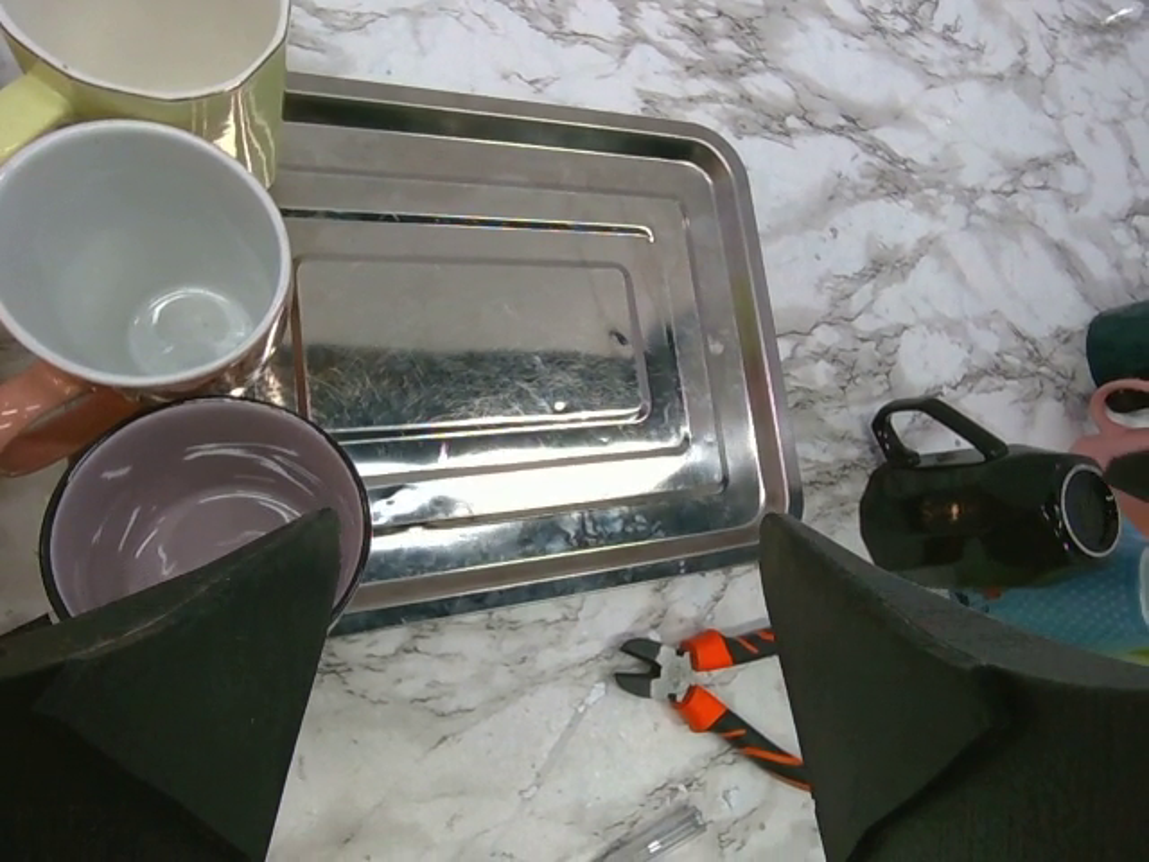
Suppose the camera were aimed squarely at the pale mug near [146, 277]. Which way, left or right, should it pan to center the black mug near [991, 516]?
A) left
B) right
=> B)
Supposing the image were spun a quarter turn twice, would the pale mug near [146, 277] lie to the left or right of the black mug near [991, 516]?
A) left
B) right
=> B)
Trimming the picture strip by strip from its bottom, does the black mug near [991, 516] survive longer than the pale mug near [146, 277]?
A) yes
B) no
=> B)
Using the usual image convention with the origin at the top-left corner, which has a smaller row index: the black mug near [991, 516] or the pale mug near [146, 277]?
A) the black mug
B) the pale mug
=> B)
